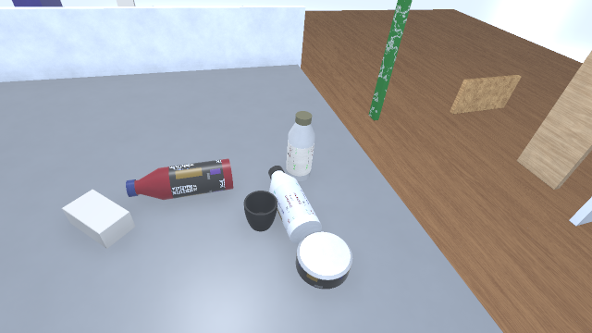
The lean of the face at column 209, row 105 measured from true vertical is 90 deg.
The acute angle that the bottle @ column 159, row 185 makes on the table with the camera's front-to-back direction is 69 deg.
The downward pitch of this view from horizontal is 40 deg.
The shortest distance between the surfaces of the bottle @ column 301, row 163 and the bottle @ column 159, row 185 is 11.3 centimetres.
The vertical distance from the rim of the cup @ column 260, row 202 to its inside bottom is 4.6 centimetres.
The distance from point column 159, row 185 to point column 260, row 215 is 18.8 centimetres.
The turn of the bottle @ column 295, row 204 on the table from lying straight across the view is 69 deg.
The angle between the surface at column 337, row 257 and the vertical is 90 deg.
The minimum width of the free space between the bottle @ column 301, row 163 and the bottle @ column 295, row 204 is 1.5 centimetres.
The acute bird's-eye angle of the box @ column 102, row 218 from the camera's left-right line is 30 deg.
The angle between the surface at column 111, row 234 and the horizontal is 90 deg.
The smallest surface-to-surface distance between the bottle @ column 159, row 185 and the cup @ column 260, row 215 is 5.8 centimetres.
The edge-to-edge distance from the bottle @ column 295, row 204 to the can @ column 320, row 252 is 0.5 centimetres.
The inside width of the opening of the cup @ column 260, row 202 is 5.0 centimetres.
